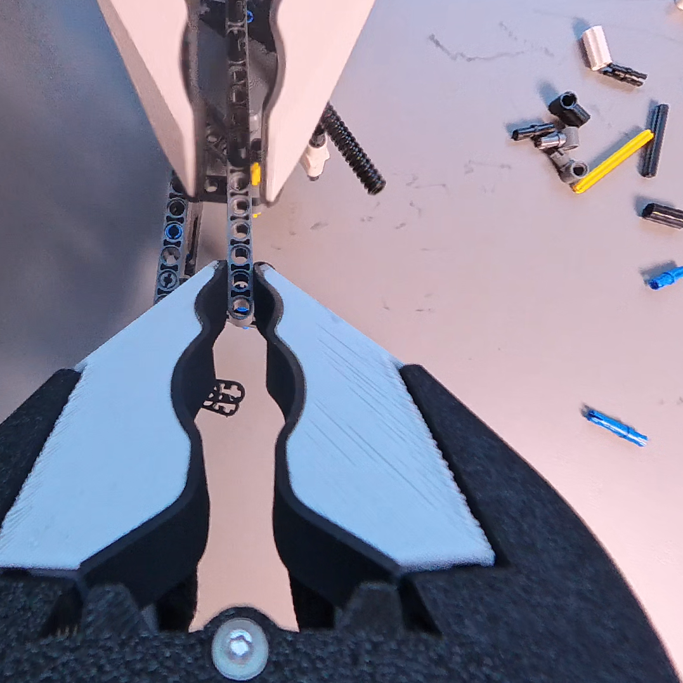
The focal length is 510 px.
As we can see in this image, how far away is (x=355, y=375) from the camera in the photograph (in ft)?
0.319

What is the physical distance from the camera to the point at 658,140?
244 millimetres

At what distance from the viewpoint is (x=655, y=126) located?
0.802 ft

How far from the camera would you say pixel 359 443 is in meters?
0.083

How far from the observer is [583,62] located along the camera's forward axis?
243mm

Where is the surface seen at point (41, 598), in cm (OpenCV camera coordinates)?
(-3.6, 3.0, 5.5)

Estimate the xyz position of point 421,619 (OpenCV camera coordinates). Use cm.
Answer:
(0.8, 3.2, 6.4)

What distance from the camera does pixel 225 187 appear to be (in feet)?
0.520

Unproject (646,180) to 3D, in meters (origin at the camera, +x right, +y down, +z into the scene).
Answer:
(0.125, -0.071, 0.249)

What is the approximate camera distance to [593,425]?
0.247m

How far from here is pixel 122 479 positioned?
0.229 ft

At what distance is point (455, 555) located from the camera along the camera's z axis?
70 mm
